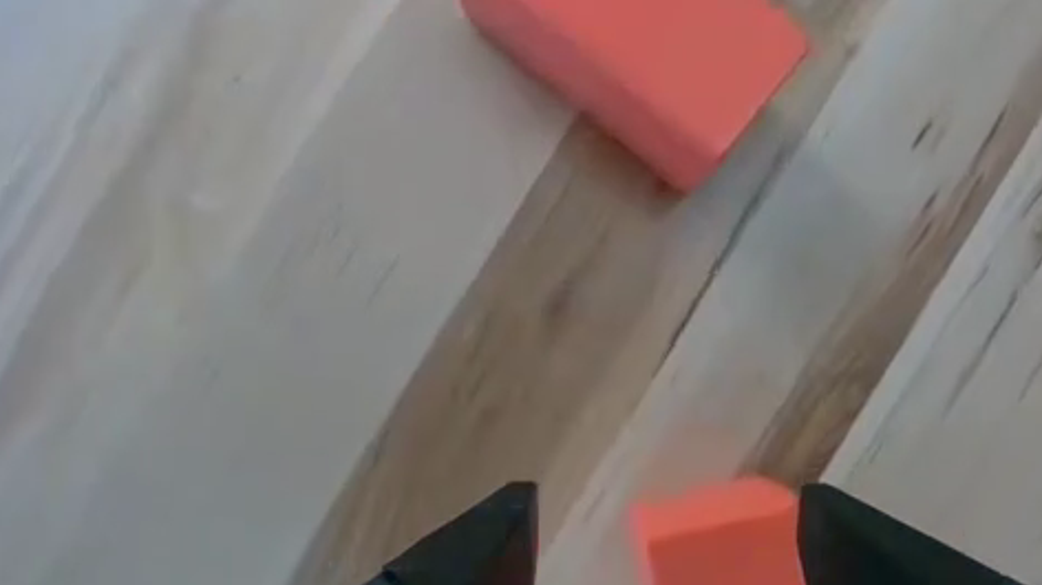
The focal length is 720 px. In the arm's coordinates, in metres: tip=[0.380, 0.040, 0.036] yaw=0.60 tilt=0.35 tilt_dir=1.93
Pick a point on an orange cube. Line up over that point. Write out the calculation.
Orange cube: pixel (716, 535)
Spot straight below the gripper: (643, 479)
Offset right in the picture: about 0.010 m
Offset up in the picture: about -0.007 m
Picture right, in the arm's axes = (cos(yaw), sin(yaw)) = (cos(0.60), sin(0.60)) = (0.825, 0.565)
Picture up, in the arm's axes = (-sin(yaw), cos(yaw)) = (-0.565, 0.825)
Move = offset right * picture right + offset up * picture up = 0.010 * (0.825, 0.565) + (-0.007) * (-0.565, 0.825) = (0.012, 0.000) m
Goal = tip + move = (0.380, 0.040) + (0.012, 0.000) = (0.392, 0.040) m
Distance to move = sqrt(0.012^2 + 0.000^2) = 0.012 m
Lined up before moving (within 0.02 m)? 0.012 < 0.02, so yes
